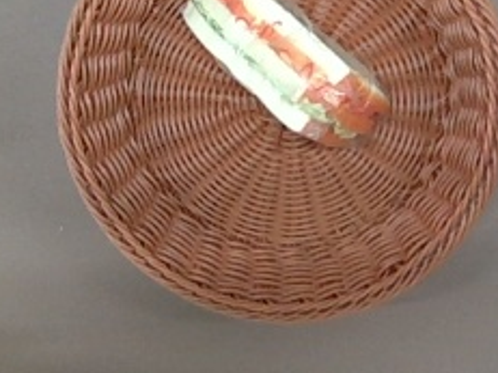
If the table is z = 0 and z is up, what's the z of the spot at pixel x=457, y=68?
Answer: 1.1 inches
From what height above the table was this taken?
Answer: 23.3 inches
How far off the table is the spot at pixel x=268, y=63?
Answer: 4.3 inches
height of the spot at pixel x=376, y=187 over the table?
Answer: 0.6 inches
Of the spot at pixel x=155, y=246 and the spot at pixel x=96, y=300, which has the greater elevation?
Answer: The spot at pixel x=155, y=246
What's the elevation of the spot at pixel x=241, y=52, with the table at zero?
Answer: 3.6 inches
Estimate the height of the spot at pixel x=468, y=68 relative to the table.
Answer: 1.5 inches
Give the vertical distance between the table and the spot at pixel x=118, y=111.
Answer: 0.9 inches
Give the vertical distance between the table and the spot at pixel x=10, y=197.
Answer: 0.0 inches
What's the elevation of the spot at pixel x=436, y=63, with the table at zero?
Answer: 0.7 inches
